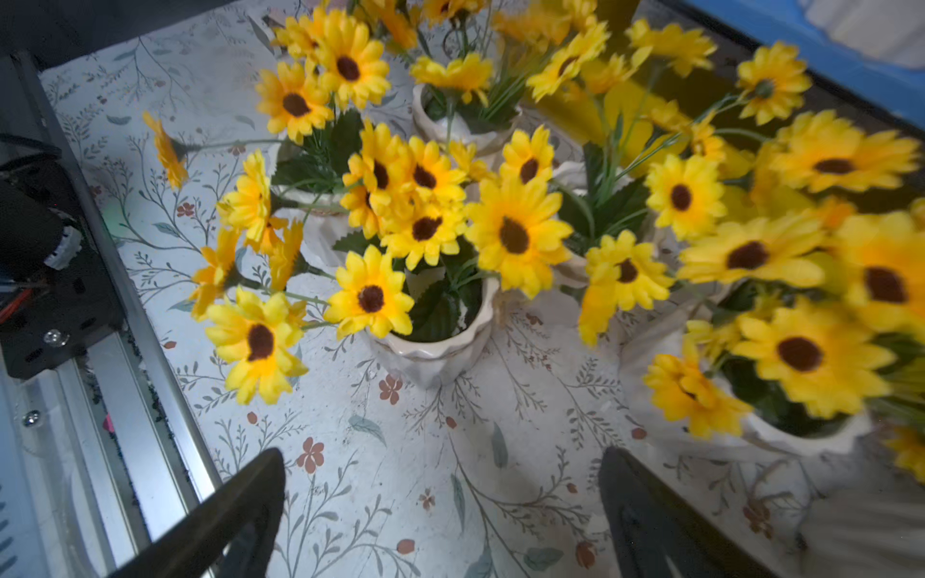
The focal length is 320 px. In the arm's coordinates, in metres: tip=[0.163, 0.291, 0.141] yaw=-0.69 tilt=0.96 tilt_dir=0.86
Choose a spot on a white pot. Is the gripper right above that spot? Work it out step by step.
White pot: at (429, 364)
Going straight down, the gripper lands at: (444, 471)
Error right in the picture ≈ -0.010 m
Error up in the picture ≈ 0.046 m
Picture right, in the arm's axes = (cos(yaw), sin(yaw)) = (cos(-0.69), sin(-0.69)) = (0.771, -0.637)
Picture up, in the arm's axes = (-sin(yaw), cos(yaw)) = (0.637, 0.771)
Move = error right · picture right + error up · picture up = -0.010 · (0.771, -0.637) + 0.046 · (0.637, 0.771) = (0.022, 0.042) m
New position = tip + move = (0.163, 0.291) + (0.022, 0.042) = (0.185, 0.333) m
Length of the move = √(0.022² + 0.042²) = 0.047 m
Lined up (within 0.02 m)? 0.047 ≥ 0.02, so no
